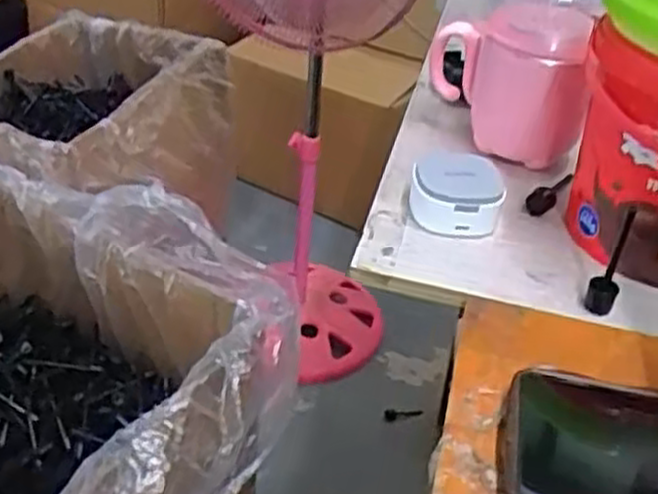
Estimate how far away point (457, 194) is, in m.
0.47
